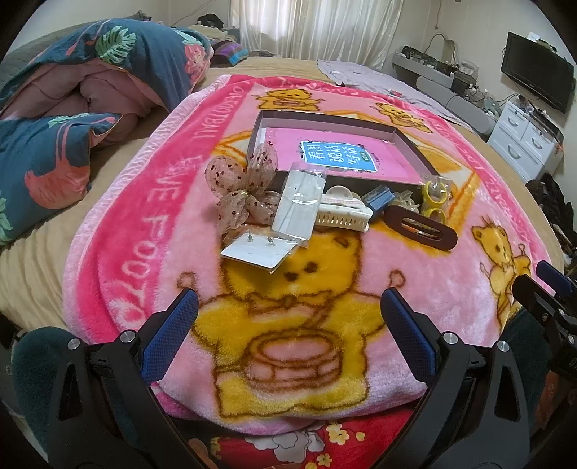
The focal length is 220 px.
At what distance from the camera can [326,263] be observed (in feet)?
0.713

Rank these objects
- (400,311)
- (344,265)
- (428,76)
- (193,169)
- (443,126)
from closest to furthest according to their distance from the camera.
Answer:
(400,311)
(344,265)
(193,169)
(443,126)
(428,76)

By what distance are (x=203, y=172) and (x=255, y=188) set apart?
0.122 m

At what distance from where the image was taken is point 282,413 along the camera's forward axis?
14.6 cm

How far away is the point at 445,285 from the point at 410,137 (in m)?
0.445

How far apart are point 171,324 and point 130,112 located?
1.867 ft

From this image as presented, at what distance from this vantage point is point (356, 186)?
0.869 feet

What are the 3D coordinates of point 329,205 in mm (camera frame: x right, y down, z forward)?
(46, -27, 238)

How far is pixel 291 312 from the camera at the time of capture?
0.184 metres

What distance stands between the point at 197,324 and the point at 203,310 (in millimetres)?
15

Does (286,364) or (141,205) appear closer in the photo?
(286,364)

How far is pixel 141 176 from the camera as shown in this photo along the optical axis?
0.296 metres

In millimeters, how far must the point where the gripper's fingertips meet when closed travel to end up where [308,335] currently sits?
74

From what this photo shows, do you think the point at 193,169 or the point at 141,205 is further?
the point at 193,169

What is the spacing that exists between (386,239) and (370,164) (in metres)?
0.167

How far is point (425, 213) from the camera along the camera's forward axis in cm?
25.8

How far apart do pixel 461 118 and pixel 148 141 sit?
7.261ft

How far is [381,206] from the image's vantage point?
0.246 meters

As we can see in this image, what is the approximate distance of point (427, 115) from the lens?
0.688 m

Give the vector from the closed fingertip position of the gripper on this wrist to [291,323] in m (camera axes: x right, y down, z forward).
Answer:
(0.003, 0.046, 0.049)

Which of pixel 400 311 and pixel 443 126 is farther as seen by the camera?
pixel 443 126

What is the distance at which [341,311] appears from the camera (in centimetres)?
18.6

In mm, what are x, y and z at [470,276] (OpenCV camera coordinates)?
(243, 63, 217)

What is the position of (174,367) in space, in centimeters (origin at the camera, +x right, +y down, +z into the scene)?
(-10.0, 12.2, 15.0)

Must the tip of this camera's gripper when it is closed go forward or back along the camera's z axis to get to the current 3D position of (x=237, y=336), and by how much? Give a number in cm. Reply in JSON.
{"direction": "forward", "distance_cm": 3.8}

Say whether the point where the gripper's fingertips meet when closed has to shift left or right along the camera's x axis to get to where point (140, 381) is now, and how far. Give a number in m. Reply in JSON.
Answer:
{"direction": "left", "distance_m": 0.044}

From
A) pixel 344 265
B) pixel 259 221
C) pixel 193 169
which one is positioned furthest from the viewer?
pixel 193 169
